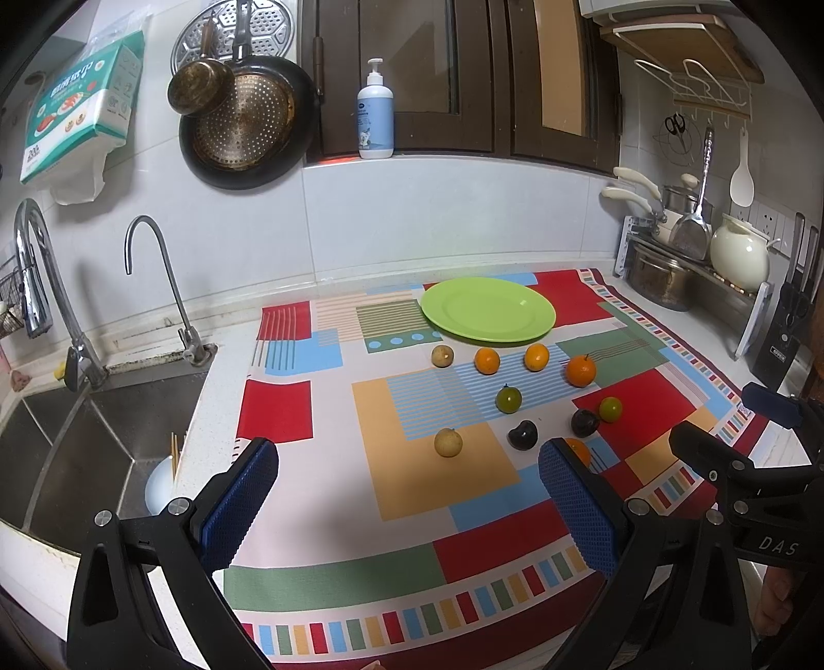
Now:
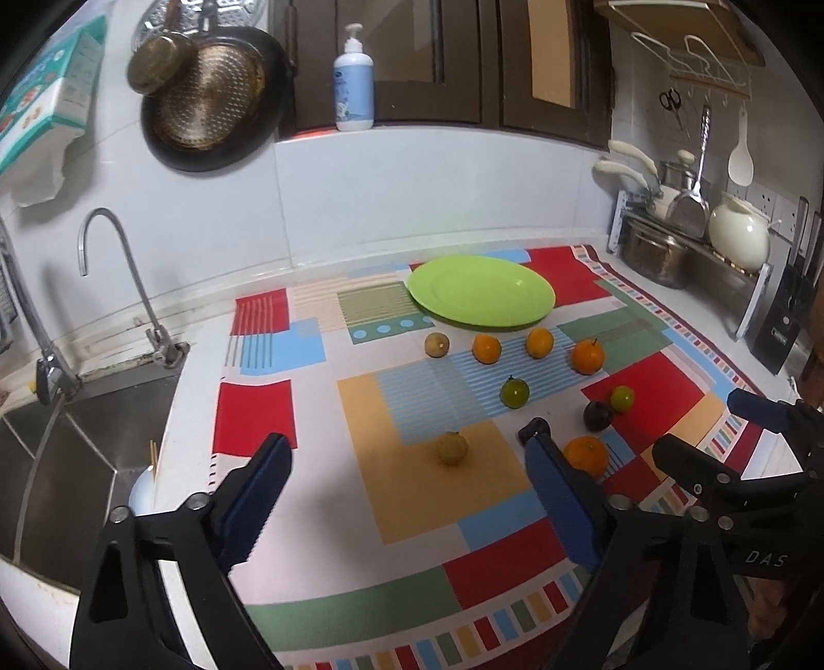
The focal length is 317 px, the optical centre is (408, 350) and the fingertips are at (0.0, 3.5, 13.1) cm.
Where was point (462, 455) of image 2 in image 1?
[457, 450]
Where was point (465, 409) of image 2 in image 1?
[464, 412]
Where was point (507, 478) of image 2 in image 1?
[496, 471]
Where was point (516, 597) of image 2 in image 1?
[496, 576]
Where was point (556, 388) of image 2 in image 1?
[549, 398]
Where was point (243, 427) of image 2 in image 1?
[265, 420]
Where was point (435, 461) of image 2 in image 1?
[433, 454]
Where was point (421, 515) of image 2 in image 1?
[417, 498]
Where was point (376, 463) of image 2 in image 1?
[381, 454]
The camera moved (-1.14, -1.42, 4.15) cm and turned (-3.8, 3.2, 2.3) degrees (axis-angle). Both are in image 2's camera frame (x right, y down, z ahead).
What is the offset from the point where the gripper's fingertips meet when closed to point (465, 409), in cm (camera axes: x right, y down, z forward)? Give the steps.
Same point in image 1: (464, 412)
Lens distortion: small
Corrected for the turn = (464, 412) rotated by (3.8, -3.2, -2.3) degrees = (447, 388)
Shift in y = 388 - 409 = -21 px
Pixels from centre = 388 - 350 = 38 px
Depth = (focal length * move down - pixels from centre * move ahead) / shift = (317 * (-1.42) - 38 * 4.15) / (-21) = (-450.14 - 157.7) / (-21) = -607.84 / (-21) = 28.9 cm
Right of the camera: about 5.3 cm
Down from the camera: about 5.6 cm
From the fingertips = (right, down, depth) - fingertips = (5.3, 5.6, 28.9) - (0.0, 3.5, 13.1) = (5.3, 2.1, 15.8) cm
If I closed now, would that point be between the fingertips? no
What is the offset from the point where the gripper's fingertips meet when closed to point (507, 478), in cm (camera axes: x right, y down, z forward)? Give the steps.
Same point in image 1: (496, 471)
Lens distortion: small
Corrected for the turn = (496, 471) rotated by (3.8, -3.2, -2.3) degrees = (480, 443)
Shift in y = 443 - 478 = -35 px
Pixels from centre = 443 - 350 = 93 px
Depth = (focal length * move down - pixels from centre * move ahead) / shift = (317 * (-1.42) - 93 * 4.15) / (-35) = (-450.14 - 385.95) / (-35) = -836.09 / (-35) = 23.9 cm
Right of the camera: about 8.1 cm
Down from the camera: about 10.6 cm
From the fingertips = (right, down, depth) - fingertips = (8.1, 10.6, 23.9) - (0.0, 3.5, 13.1) = (8.1, 7.1, 10.8) cm
If I closed now, would that point be between the fingertips? no
